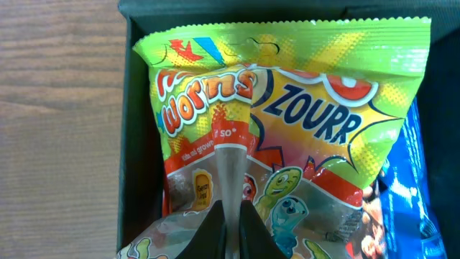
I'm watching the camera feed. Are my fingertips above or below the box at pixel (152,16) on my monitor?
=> Below
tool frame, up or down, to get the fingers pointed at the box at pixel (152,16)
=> Up
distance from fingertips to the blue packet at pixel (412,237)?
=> ~117 millimetres
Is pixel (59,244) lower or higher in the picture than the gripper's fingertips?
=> Lower
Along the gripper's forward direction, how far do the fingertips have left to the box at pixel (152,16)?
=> ~66 millimetres
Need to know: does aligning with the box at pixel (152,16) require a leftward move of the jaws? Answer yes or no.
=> Yes
